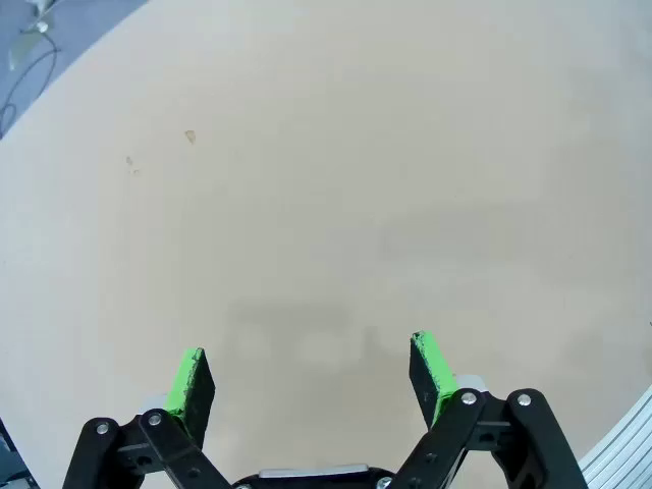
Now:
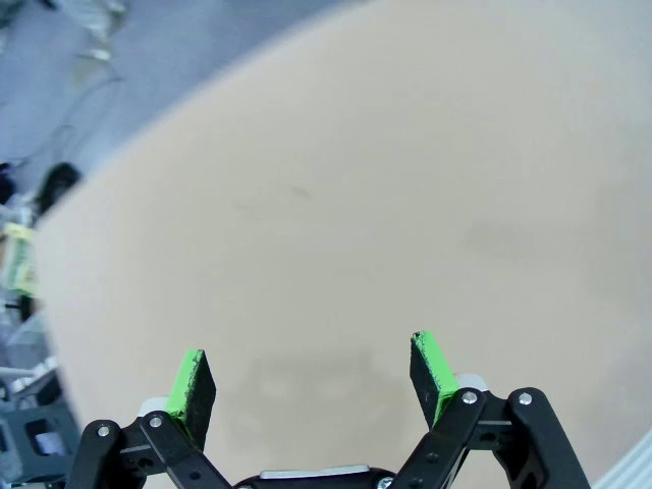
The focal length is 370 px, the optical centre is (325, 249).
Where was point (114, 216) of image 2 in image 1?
[6, 190]
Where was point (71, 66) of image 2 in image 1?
[12, 44]
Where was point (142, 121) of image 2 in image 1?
hidden
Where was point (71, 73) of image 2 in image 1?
[12, 51]
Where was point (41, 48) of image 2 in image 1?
out of view
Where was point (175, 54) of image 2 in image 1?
[111, 15]
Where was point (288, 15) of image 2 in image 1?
out of view
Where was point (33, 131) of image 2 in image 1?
out of view
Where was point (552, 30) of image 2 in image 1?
out of view
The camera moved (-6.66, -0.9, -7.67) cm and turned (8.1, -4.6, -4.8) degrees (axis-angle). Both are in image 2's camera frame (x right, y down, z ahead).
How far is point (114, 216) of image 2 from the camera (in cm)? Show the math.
Same point in image 1: (6, 190)
Lens distortion: too large to triangulate
Depth by eye ≈ 42.1 cm
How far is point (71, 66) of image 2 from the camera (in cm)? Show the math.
Same point in image 1: (12, 44)
Lens distortion: too large to triangulate
Depth by eye ≈ 204.0 cm
